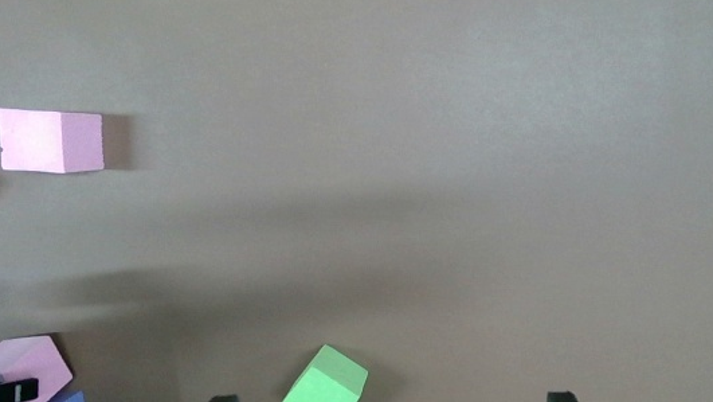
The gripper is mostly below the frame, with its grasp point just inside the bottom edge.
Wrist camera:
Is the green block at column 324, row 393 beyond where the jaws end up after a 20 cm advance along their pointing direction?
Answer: Yes
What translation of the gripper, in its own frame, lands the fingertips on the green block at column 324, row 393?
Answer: Shift 9.3 cm to the left, 16.5 cm down and 34.3 cm forward.
